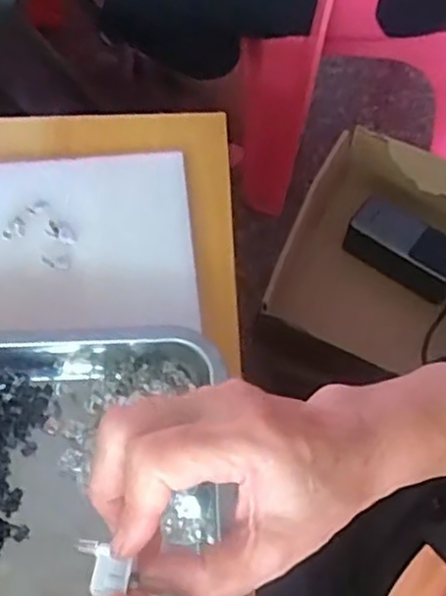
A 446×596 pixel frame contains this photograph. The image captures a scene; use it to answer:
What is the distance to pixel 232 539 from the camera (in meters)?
0.269

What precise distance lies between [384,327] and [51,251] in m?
0.413

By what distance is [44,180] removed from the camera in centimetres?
60.4

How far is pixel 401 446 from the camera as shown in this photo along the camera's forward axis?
1.078ft

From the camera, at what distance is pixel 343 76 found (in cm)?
138.9

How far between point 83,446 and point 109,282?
0.140 metres

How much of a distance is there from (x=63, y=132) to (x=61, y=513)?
1.183 feet

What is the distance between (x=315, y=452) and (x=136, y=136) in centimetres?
44.1

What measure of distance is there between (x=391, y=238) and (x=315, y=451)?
57.2 centimetres

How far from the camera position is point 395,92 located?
140.0 cm

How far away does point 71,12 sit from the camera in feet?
4.486

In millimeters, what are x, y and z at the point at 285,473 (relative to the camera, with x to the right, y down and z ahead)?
(24, 70, 267)

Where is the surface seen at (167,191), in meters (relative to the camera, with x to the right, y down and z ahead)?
(-0.050, -0.092, 0.608)

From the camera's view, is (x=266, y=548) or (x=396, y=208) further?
(x=396, y=208)

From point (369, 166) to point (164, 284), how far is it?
0.402 metres

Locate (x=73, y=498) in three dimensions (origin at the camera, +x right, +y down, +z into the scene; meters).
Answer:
(-0.104, 0.139, 0.460)

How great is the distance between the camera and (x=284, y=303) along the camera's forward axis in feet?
2.695

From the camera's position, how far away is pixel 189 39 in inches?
41.20

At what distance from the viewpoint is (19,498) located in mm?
462
